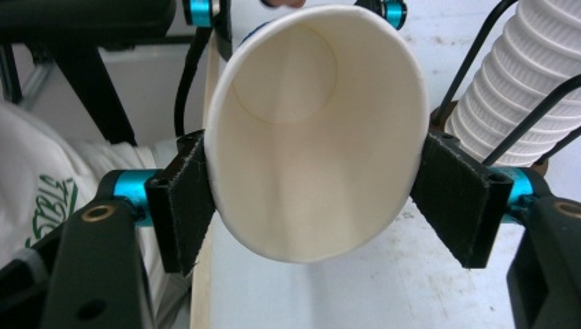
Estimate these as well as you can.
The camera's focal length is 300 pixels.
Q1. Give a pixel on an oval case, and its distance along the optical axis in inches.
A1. Can't see any oval case.

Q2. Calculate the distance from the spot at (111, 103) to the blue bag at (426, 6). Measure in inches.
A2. Not found.

